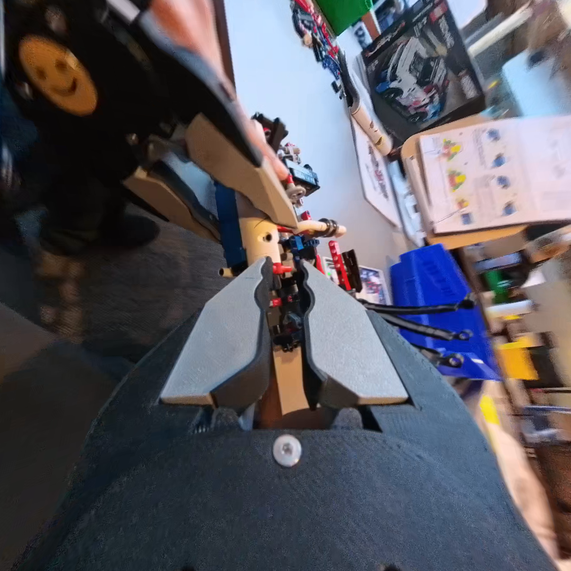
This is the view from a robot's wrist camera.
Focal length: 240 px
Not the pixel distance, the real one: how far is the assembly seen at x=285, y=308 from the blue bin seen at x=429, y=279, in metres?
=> 0.484
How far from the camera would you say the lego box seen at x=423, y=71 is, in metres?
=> 0.744
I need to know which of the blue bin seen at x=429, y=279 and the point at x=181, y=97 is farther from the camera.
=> blue bin seen at x=429, y=279
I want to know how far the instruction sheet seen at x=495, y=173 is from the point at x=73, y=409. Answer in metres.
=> 0.926
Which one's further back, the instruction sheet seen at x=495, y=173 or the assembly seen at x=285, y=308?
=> instruction sheet
